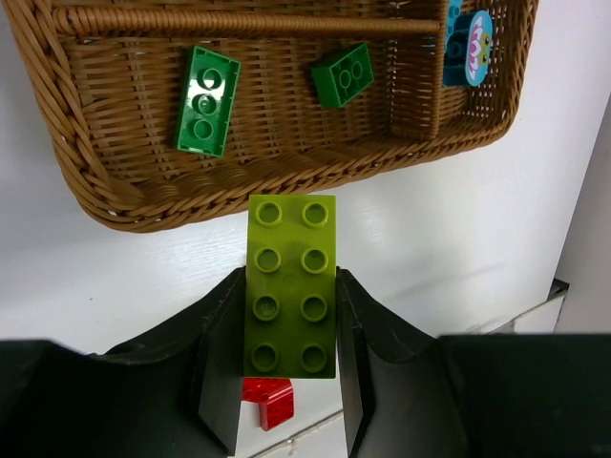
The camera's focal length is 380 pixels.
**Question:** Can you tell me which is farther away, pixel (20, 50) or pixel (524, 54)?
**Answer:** Comparing pixel (20, 50) with pixel (524, 54), the object at greater depth is pixel (524, 54).

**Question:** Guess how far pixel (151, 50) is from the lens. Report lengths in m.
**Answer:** From the lens, pixel (151, 50) is about 0.224m away.

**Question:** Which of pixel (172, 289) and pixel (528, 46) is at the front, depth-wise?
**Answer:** Comparing pixel (172, 289) and pixel (528, 46), the smaller distance from the camera belongs to pixel (172, 289).

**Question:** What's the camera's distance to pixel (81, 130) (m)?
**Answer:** The scene depth at pixel (81, 130) is 0.173m.

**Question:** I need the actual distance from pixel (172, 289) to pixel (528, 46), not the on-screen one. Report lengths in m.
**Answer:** distance from pixel (172, 289) to pixel (528, 46) is roughly 0.390m

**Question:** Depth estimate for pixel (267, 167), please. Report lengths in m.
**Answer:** The depth of pixel (267, 167) is 0.270m.

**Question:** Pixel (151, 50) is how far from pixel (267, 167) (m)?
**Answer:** Pixel (267, 167) and pixel (151, 50) sit about 0.102m from each other.

